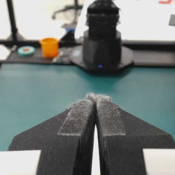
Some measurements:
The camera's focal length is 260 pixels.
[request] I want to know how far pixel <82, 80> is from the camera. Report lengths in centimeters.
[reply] Roughly 75.1 centimeters
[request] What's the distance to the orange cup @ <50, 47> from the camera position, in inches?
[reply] Roughly 34.2 inches
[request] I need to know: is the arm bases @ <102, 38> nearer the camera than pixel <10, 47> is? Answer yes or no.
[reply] Yes
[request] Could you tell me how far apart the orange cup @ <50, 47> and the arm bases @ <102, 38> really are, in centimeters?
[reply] Roughly 20.2 centimeters
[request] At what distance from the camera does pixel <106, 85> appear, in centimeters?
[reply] Roughly 72.7 centimeters
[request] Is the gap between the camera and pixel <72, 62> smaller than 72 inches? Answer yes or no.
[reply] Yes
